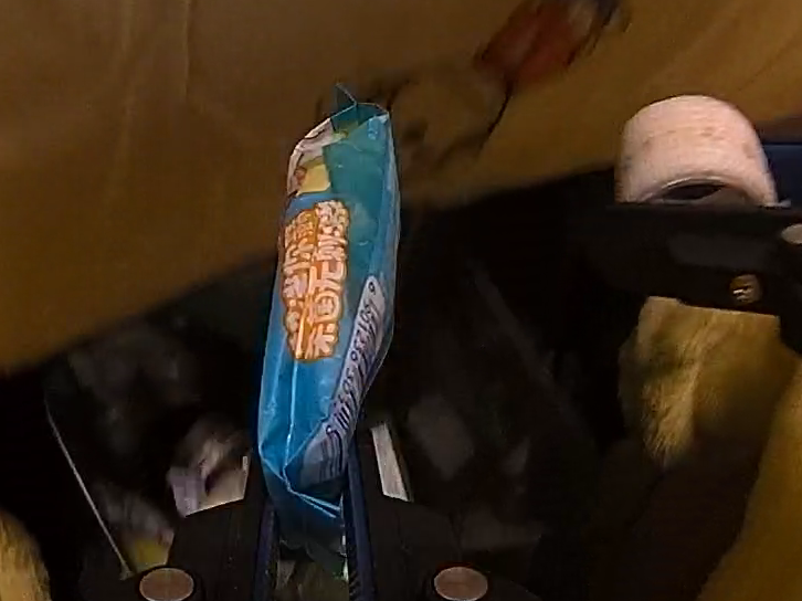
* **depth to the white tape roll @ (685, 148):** 11.6 cm
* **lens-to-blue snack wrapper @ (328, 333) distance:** 10.3 cm
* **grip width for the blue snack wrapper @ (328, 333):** 1.9 cm
